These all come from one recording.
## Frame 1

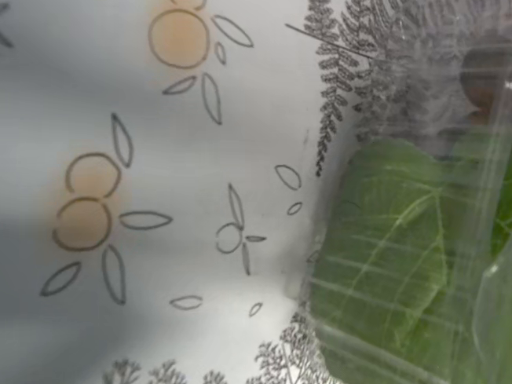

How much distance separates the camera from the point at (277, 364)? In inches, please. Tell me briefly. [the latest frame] I'd say 5.6 inches.
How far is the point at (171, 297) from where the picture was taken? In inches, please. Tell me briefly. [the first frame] Close to 4.7 inches.
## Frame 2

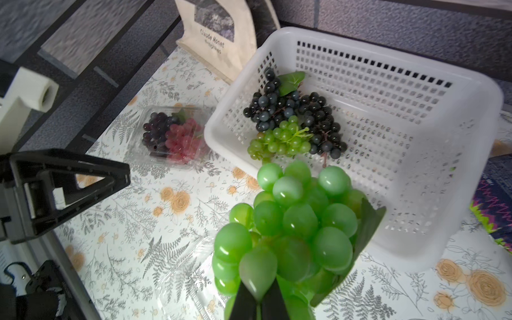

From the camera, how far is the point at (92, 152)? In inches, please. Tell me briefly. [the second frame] Approximately 20.8 inches.
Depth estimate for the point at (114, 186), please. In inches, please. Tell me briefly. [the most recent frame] The point at (114, 186) sits about 7.5 inches away.
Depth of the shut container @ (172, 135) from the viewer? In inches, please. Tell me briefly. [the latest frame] About 15.4 inches from the camera.
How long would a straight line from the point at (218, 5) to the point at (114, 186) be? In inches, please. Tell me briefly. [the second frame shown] It comes to 14.7 inches.
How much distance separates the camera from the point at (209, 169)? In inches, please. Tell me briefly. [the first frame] Approximately 4.7 inches.
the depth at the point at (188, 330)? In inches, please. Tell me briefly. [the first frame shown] The depth is 4.8 inches.
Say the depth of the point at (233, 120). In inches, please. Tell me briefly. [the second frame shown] Depth: 14.2 inches.
